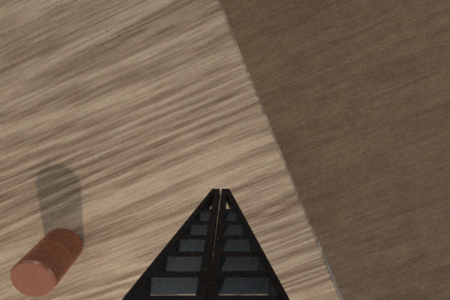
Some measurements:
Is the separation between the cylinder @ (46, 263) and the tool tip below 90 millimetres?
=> Nope.
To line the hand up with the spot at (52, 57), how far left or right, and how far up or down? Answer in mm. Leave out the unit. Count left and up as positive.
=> (125, 65)
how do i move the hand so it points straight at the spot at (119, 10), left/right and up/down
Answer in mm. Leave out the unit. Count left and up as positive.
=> (74, 97)
